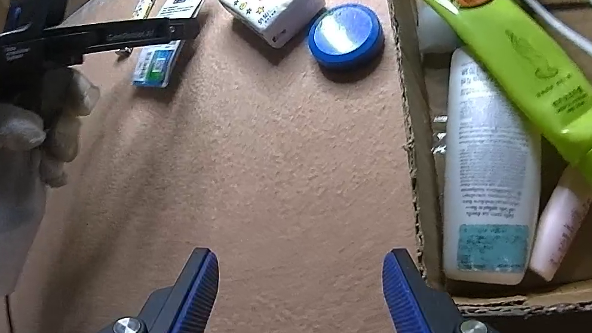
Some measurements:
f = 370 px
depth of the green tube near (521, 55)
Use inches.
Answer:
~5.6 in.
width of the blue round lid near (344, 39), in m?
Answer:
~0.048 m.
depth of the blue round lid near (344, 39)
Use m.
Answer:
~0.225 m.
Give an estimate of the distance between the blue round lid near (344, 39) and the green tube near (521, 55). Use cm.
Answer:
~11.4 cm.
